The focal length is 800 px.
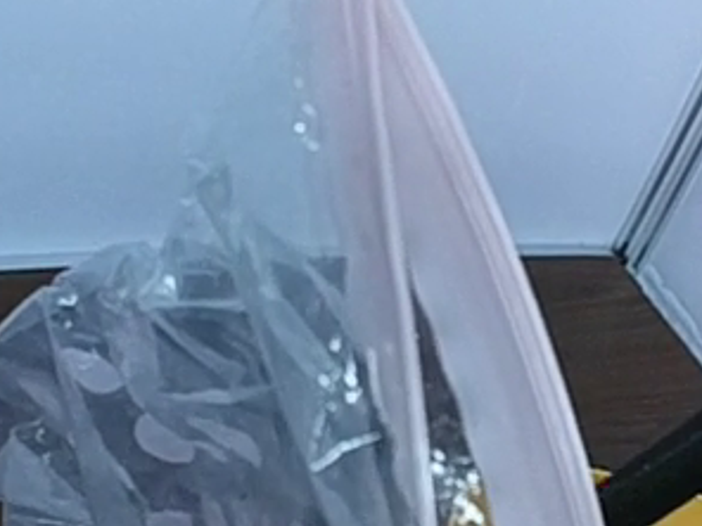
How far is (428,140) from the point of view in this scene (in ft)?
0.312

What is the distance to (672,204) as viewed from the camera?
78.0 centimetres

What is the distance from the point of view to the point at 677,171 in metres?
0.756

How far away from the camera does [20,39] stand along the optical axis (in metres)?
0.495

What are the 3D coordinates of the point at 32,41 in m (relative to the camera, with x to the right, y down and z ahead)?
(-0.215, -0.152, 0.499)

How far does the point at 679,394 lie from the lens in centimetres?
62.9

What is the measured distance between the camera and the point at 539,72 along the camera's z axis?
0.654 meters

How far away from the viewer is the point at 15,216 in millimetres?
569

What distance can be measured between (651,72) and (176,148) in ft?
1.399

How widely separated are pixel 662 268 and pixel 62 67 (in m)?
0.611

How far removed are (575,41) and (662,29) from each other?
9.5 centimetres

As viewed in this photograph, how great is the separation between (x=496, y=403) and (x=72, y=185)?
1.748ft

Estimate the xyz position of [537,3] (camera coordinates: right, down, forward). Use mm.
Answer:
(145, -212, 612)

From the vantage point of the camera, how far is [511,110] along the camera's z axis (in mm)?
669

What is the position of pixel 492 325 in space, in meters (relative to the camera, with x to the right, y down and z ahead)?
(0.017, 0.008, 0.095)

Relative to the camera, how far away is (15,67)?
0.505m
